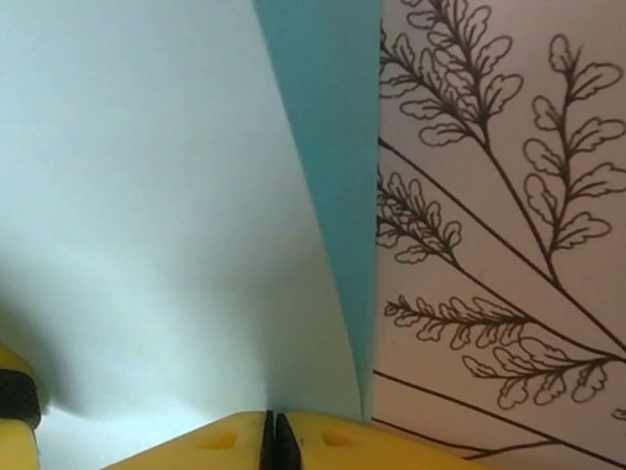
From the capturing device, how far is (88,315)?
0.345ft

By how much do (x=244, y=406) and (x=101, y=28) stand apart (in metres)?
0.063

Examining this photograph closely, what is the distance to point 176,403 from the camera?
0.103 meters

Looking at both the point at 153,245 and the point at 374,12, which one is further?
the point at 153,245

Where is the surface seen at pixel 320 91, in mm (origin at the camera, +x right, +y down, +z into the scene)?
(1, -18, 70)

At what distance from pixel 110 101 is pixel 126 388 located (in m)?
0.056

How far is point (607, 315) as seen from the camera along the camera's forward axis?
65mm

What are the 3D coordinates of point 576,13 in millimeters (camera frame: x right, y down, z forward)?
(26, -22, 57)

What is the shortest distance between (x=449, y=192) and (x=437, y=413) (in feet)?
0.102

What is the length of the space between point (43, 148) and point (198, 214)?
0.104ft

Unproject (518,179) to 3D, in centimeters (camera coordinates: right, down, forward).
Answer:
(2.3, -0.6, 6.5)

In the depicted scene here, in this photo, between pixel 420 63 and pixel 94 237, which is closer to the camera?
pixel 420 63

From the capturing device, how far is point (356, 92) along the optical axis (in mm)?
69

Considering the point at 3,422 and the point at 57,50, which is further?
the point at 3,422

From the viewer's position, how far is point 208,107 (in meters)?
0.077

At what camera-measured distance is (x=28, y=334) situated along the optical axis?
0.387ft

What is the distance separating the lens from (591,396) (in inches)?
2.72

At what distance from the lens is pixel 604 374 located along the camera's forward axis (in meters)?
0.068

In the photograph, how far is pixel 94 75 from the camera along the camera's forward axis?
8.2cm

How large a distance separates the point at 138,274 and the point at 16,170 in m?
0.030
